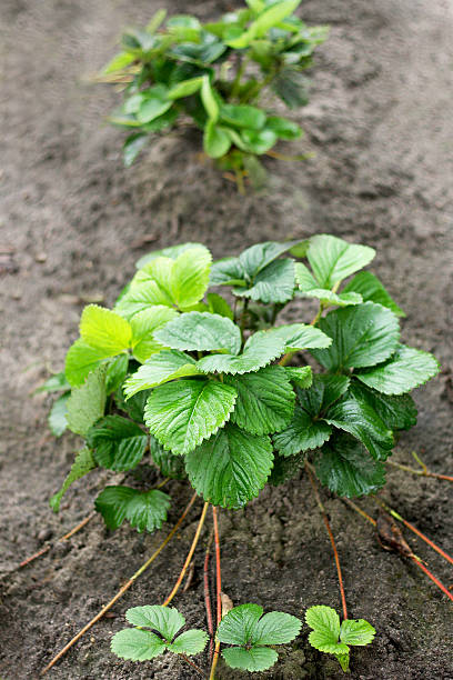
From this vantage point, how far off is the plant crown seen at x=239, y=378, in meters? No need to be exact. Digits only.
0.68
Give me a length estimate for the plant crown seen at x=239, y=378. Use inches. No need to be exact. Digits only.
12
